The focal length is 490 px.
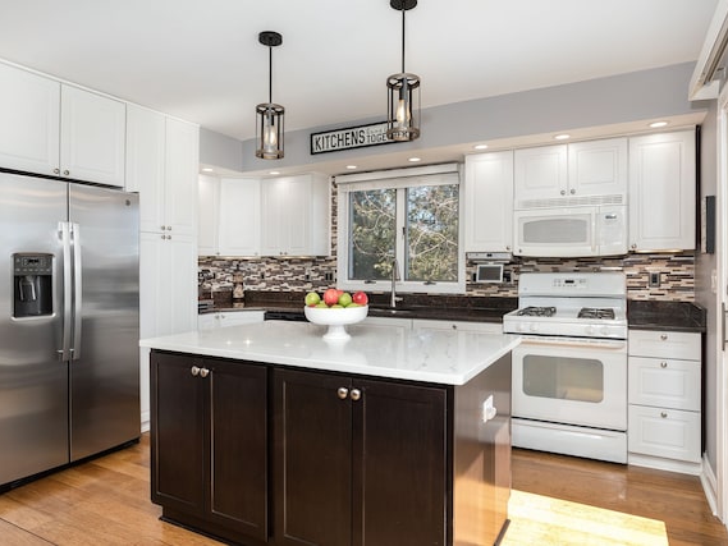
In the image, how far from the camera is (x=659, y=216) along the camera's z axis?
338 centimetres

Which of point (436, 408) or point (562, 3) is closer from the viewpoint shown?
point (436, 408)

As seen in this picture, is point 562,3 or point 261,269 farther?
point 261,269

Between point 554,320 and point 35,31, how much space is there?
3.52 m

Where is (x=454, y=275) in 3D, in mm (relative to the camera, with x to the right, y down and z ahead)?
(831, 23, 4512)

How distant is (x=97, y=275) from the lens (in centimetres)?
325

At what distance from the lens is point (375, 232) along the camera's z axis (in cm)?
492

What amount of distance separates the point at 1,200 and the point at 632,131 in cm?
395

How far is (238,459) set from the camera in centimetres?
214

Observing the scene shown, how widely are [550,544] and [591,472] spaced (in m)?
1.03

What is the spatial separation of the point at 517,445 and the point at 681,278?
171cm

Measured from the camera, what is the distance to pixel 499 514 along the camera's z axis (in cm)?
224

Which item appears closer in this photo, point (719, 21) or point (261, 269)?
point (719, 21)

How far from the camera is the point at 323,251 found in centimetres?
500

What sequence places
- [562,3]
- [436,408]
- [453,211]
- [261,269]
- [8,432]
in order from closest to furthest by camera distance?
1. [436,408]
2. [562,3]
3. [8,432]
4. [453,211]
5. [261,269]

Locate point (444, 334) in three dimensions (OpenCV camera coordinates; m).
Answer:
(0.43, 0.33, 2.65)

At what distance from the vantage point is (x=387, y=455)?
1.80 meters

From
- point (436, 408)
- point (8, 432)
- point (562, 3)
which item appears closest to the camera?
point (436, 408)

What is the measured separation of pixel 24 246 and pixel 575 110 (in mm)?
3572

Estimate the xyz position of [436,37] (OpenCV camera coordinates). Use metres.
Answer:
(0.40, -1.28, 2.69)

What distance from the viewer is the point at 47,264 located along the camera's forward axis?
2.98m

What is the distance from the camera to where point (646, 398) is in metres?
3.17

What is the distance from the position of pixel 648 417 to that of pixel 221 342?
270 centimetres
